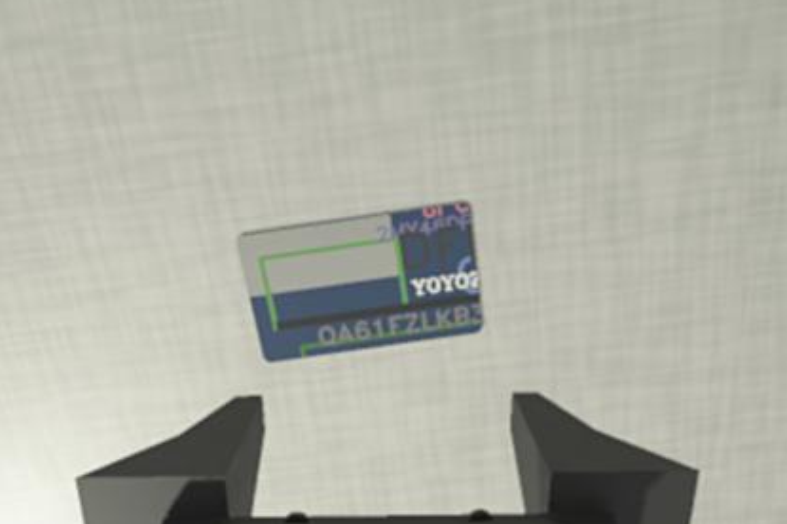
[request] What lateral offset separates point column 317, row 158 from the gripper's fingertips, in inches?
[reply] Looks like 0.9 inches to the left.
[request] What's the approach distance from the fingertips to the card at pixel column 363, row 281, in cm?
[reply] That'd be 10.3 centimeters.
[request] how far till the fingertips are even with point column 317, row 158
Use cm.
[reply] 10.3 centimeters forward.
